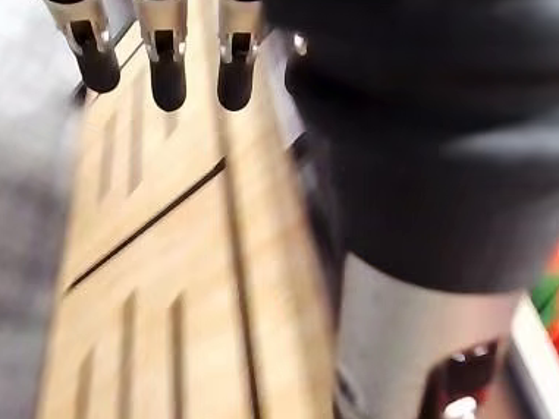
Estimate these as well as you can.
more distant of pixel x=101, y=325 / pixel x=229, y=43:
pixel x=101, y=325
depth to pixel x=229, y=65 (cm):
17.0
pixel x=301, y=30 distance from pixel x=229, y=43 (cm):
10.2
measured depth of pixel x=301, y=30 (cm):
6.4
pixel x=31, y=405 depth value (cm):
54.4
